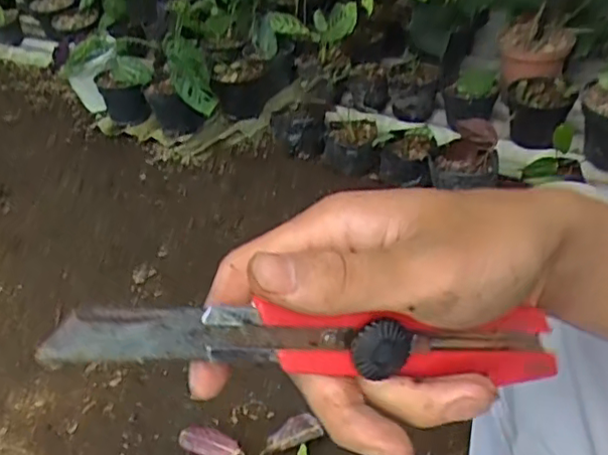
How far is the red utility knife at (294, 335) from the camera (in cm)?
22.2
